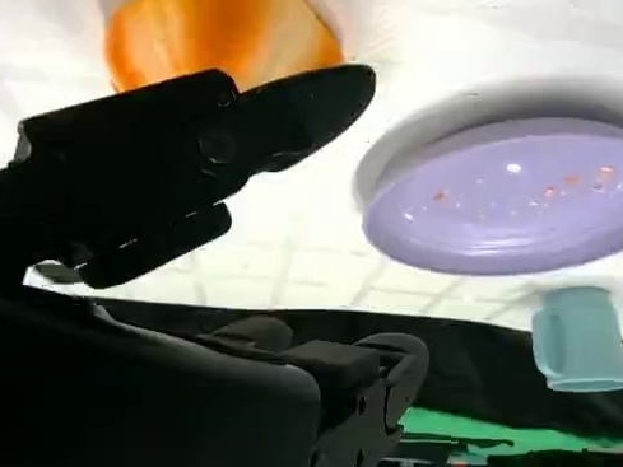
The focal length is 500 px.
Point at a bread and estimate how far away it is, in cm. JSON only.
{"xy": [218, 23], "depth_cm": 19.2}
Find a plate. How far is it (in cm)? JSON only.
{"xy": [520, 196], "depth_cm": 32.8}
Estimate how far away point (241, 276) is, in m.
0.50
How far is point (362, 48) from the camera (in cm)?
22.0
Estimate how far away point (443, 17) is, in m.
0.20
